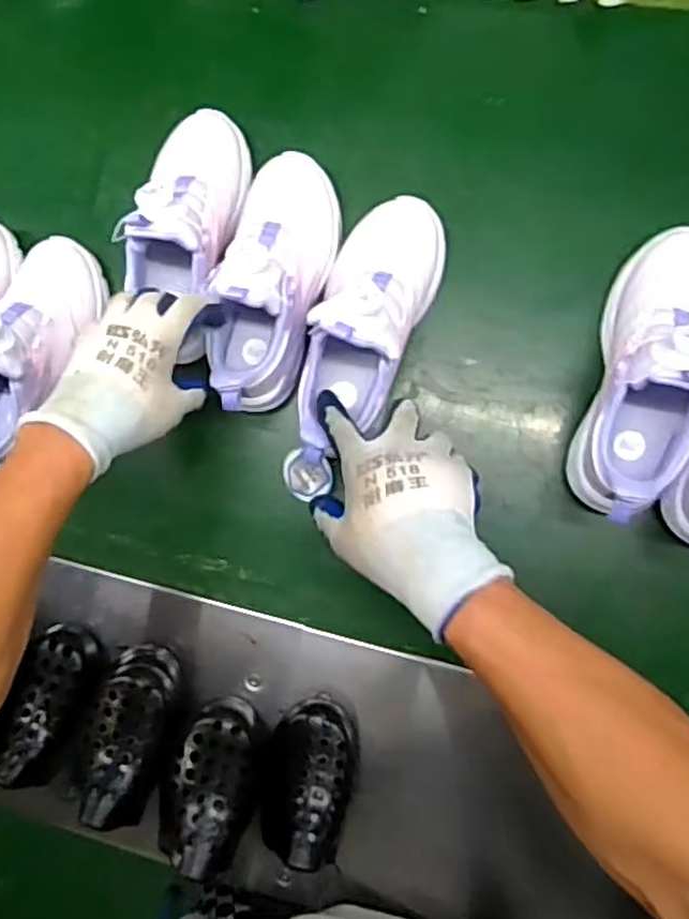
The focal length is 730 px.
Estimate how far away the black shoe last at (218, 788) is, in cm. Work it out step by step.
Endpoints: (246, 700), (179, 873)
Actual size ≈ 14.6 cm
Size in the image = sqrt((246 - 179)^2 + (873 - 700)^2) = 186 px
Distance from the camera = focal length * actual size / size in the image = 730 * 14.6 / 186 = 57.3 cm
